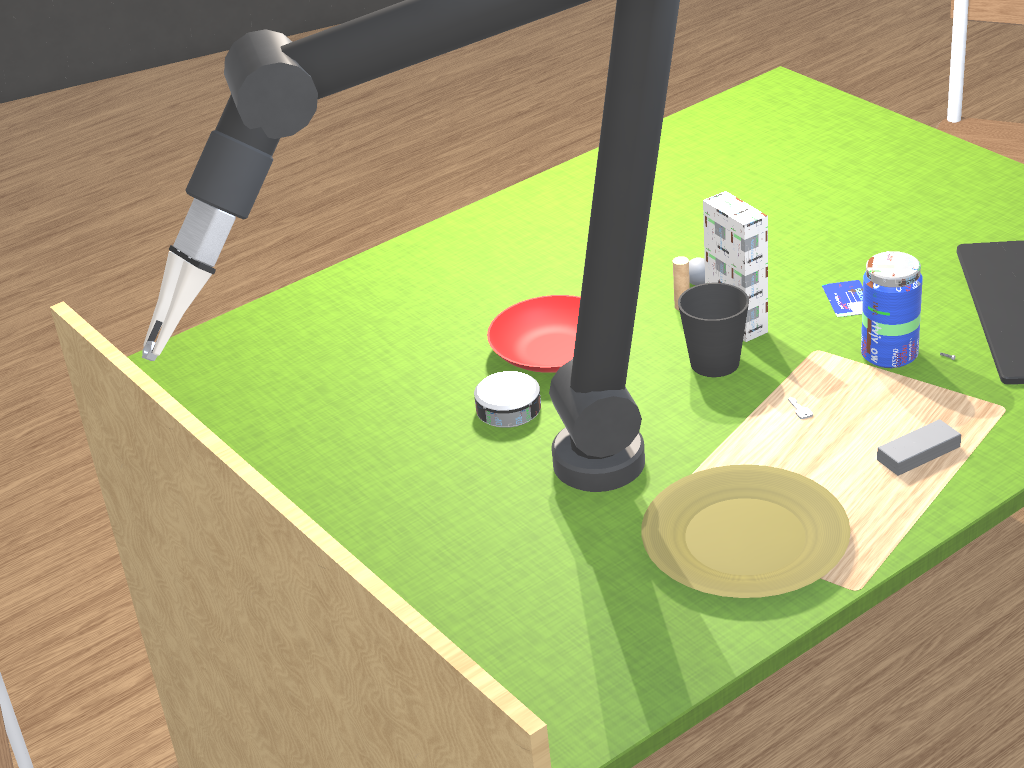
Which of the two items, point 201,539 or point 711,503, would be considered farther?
point 201,539

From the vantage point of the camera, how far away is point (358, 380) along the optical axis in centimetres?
236.8

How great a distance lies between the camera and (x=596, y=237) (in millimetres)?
1972

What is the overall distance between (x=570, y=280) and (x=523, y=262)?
3.58 inches

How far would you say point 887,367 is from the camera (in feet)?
7.478

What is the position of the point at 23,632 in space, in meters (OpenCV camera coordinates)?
(-0.908, 0.462, 3.255)

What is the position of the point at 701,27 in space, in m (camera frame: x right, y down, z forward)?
(0.565, -1.063, 5.223)

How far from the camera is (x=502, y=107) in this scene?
4896 millimetres

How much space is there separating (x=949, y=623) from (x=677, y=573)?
49.39 inches

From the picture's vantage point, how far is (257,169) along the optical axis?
1.872 metres

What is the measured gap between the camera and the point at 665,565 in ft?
6.502

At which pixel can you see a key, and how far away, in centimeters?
[800,409], 222.2 centimeters

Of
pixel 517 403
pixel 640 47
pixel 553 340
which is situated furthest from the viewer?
pixel 553 340

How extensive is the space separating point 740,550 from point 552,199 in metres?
0.892

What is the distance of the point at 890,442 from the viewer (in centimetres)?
212.1

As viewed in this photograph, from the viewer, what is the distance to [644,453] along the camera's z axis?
84.65 inches

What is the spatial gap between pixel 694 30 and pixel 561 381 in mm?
3302

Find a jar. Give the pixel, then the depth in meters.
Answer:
(891, 309), 2.225 meters

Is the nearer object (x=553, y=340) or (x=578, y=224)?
(x=553, y=340)
